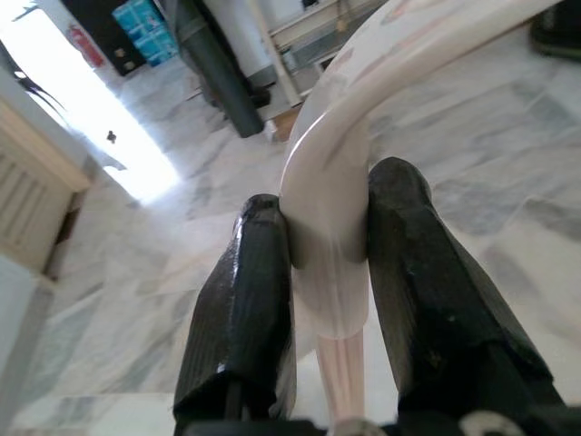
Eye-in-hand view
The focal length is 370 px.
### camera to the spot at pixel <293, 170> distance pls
roughly 3.0 in

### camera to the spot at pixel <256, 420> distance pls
roughly 3.1 in

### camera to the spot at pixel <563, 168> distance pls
roughly 35.3 in

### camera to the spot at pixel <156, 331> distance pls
roughly 41.9 in

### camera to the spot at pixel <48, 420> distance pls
roughly 39.7 in

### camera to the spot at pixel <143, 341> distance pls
roughly 41.6 in

